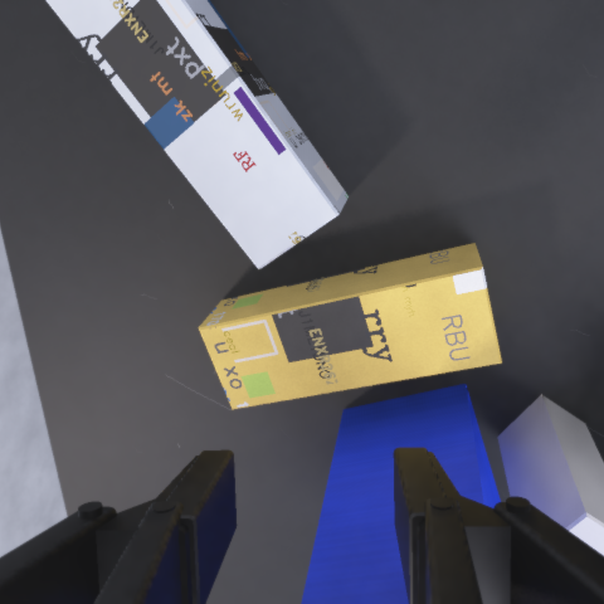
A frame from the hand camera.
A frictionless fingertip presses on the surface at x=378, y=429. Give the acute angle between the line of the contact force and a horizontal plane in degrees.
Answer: 0 degrees
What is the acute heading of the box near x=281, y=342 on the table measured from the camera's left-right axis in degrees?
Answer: 18 degrees
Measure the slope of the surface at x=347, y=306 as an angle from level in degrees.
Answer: 0 degrees
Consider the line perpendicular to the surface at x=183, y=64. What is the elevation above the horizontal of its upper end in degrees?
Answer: 90 degrees
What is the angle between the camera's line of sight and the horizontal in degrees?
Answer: 64 degrees
